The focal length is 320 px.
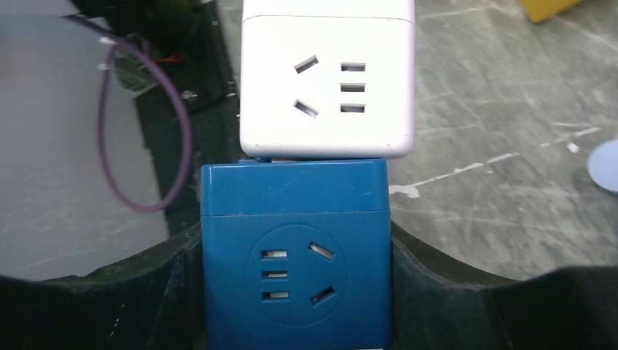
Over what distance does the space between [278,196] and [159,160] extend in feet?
1.00

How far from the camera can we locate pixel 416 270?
0.251 feet

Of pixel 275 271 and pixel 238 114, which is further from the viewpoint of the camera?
pixel 238 114

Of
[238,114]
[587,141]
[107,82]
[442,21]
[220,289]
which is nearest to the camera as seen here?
[220,289]

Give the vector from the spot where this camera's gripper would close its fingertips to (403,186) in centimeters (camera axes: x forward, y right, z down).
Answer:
(12.9, 8.4, -0.7)

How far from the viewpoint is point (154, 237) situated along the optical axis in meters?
0.35

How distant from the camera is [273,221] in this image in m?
0.10

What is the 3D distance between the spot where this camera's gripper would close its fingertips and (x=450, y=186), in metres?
0.17

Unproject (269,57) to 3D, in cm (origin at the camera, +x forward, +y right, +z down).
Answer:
(9.6, -1.4, -3.5)

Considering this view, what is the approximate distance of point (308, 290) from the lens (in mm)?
95

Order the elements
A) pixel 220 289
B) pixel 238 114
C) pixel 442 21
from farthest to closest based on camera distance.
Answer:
pixel 238 114
pixel 442 21
pixel 220 289

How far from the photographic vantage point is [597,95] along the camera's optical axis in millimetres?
240

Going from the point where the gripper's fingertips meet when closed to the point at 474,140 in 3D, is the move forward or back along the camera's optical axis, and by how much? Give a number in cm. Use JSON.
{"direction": "forward", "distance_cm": 11.5}

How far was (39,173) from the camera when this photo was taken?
0.41m

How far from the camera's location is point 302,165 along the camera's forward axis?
9.6 cm

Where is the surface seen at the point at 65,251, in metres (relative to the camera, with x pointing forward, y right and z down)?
(0.388, -0.309, 0.097)

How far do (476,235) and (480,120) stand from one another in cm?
9.5

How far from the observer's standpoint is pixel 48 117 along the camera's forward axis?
416mm

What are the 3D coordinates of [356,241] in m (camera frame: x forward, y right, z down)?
(0.096, 0.012, 0.021)

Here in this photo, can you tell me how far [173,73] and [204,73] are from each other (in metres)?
0.04

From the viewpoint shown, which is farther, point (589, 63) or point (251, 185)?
point (589, 63)

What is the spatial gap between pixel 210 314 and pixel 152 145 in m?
0.31

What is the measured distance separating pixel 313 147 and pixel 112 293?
0.06 m

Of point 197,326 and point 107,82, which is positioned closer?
point 197,326

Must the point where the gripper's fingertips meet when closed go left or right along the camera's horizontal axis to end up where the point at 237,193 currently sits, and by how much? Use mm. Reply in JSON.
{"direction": "left", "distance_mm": 18}

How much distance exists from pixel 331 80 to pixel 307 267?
57 mm

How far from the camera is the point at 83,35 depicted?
1.340 ft
